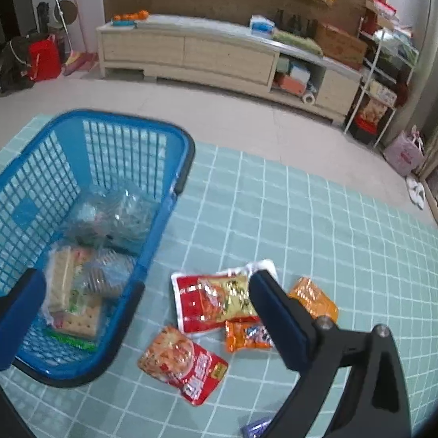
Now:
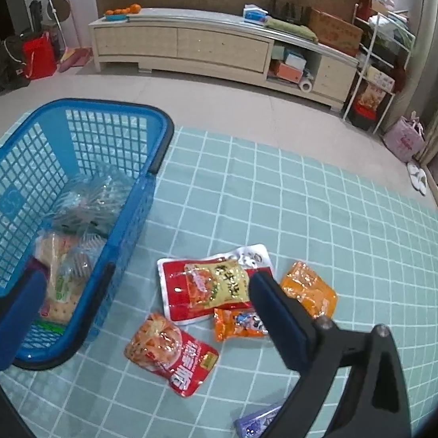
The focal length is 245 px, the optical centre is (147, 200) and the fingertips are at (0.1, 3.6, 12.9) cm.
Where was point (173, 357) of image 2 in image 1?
[186, 368]
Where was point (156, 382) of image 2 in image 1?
[168, 391]
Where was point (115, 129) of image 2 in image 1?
[133, 144]
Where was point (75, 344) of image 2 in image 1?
[105, 363]
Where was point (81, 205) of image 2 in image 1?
[97, 218]
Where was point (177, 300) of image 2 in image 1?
[191, 313]
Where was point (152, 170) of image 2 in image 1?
[177, 190]
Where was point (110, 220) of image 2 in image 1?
[128, 235]
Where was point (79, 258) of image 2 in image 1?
[94, 272]
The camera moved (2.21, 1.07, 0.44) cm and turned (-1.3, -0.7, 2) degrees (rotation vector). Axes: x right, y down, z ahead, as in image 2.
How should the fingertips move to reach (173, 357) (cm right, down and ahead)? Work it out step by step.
Same point in image 1: (186, 368)
Lens distortion: too large to triangulate
Estimated depth ≈ 20.2 cm
Right of the camera ≈ 2.6 cm
Down from the camera ≈ 15.3 cm
From the fingertips = (right, down, depth) − fingertips = (2.6, 15.3, 20.2) − (0.1, 3.6, 12.9) = (2.5, 11.7, 7.3) cm
Between the fingers? no
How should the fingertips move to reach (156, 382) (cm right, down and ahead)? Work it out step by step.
Same point in image 1: (168, 391)
Lens distortion: too large to triangulate
Estimated depth ≈ 19.4 cm
Right of the camera ≈ 0.9 cm
Down from the camera ≈ 18.0 cm
From the fingertips = (right, down, depth) − fingertips = (0.9, 18.0, 19.4) − (0.1, 3.6, 12.9) = (0.8, 14.4, 6.5) cm
Between the fingers? no
